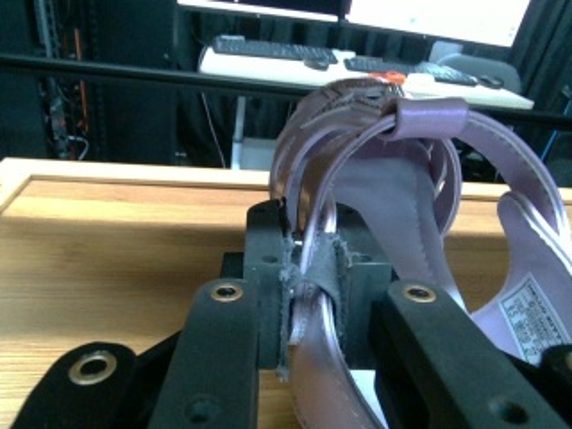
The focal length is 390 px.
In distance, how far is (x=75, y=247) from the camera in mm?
174

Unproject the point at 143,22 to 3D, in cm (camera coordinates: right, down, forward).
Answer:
(-50.3, -68.0, 134.4)

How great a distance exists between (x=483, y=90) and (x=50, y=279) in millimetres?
1469

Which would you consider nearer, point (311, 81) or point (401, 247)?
point (401, 247)

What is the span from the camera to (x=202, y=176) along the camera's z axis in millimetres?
246

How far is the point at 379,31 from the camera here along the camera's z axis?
1.482 meters

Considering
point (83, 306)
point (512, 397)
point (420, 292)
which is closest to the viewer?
point (512, 397)

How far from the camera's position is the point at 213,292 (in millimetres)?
73

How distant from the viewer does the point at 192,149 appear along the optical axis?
6.370 feet

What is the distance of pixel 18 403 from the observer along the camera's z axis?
4.36 inches

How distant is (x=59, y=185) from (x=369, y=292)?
8.14 inches

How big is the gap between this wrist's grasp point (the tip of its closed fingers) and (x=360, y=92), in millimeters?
58

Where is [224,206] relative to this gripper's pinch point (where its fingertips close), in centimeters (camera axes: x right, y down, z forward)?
(-4.0, -1.2, 11.1)

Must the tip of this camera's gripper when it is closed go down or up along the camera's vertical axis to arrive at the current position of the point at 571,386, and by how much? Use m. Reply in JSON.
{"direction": "down", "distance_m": 0.017}

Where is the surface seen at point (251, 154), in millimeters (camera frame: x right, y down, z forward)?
(-147, -250, 1617)

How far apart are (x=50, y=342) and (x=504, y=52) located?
1.888 metres

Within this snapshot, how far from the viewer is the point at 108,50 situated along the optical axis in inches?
61.42

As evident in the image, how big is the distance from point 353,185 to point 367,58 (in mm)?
1539

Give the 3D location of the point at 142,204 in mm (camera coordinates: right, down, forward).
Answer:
(-81, -6, 214)

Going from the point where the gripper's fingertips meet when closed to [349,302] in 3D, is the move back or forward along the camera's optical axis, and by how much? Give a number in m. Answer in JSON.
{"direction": "back", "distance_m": 0.033}

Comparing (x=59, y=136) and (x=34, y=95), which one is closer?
(x=34, y=95)

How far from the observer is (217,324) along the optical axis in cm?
6.4

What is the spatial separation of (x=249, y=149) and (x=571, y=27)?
51.34 inches

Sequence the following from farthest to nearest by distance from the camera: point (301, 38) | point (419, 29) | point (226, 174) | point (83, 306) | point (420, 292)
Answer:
1. point (301, 38)
2. point (419, 29)
3. point (226, 174)
4. point (83, 306)
5. point (420, 292)

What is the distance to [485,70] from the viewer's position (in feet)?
5.125

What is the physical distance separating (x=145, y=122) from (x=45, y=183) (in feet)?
4.714
